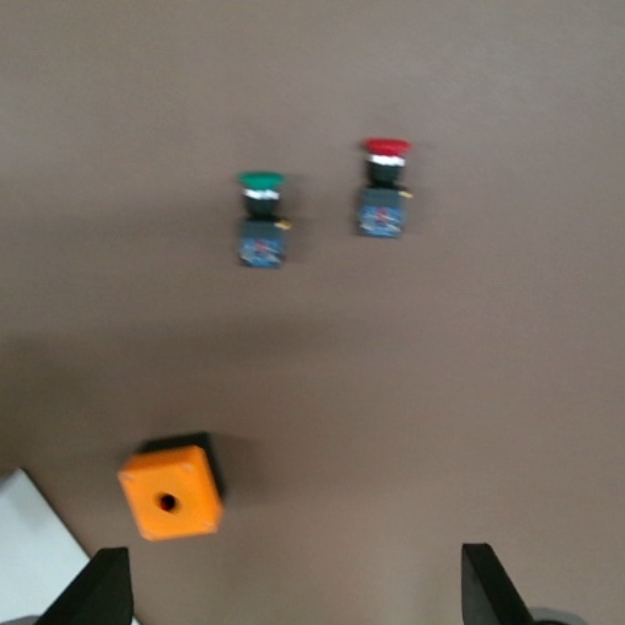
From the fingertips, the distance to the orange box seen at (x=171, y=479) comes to sixteen inches.
